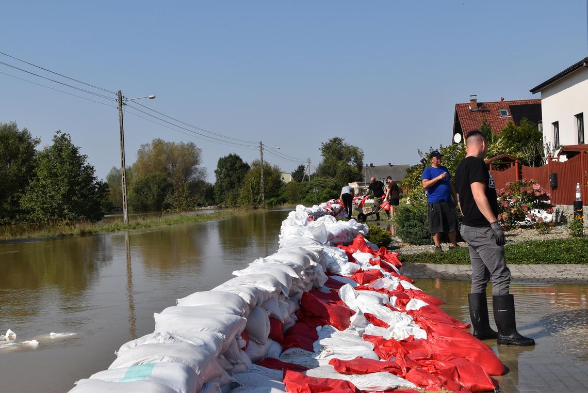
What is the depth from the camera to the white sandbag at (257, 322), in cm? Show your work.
Edges: (258, 306), (258, 343)
Physical span parallel to the image plane ≈ 25.9 cm
Apparent span = 343 − 306 = 37 px
Focal length ≈ 580 px
Depth = focal length × physical span / apparent span = 580 × 25.9 / 37 = 406.0 cm
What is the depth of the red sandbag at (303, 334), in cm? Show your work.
Edges: (284, 336), (318, 336)
Physical span parallel to the image plane ≈ 26.9 cm
Apparent span = 318 − 284 = 34 px
Depth = focal length × physical span / apparent span = 580 × 26.9 / 34 = 458.9 cm
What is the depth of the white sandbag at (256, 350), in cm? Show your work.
Edges: (245, 350), (268, 350)
Physical span parallel to the image plane ≈ 15.7 cm
Apparent span = 268 − 245 = 23 px
Depth = focal length × physical span / apparent span = 580 × 15.7 / 23 = 395.9 cm
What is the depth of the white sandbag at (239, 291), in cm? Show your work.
Edges: (219, 285), (256, 304)
Physical span parallel to the image plane ≈ 29.9 cm
Apparent span = √((256 − 219)² + (304 − 285)²) = 42 px
Depth = focal length × physical span / apparent span = 580 × 29.9 / 42 = 412.9 cm
